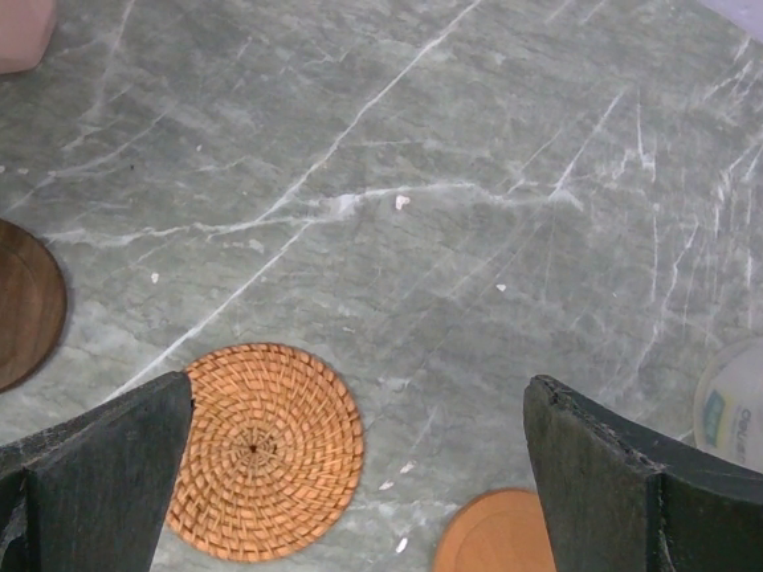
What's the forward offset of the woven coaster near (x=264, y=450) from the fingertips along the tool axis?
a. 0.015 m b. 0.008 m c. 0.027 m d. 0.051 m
d
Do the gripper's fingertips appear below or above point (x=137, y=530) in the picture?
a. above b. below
a
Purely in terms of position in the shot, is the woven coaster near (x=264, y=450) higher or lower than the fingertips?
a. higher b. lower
b
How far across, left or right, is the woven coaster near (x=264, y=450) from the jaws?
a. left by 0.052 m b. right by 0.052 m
a
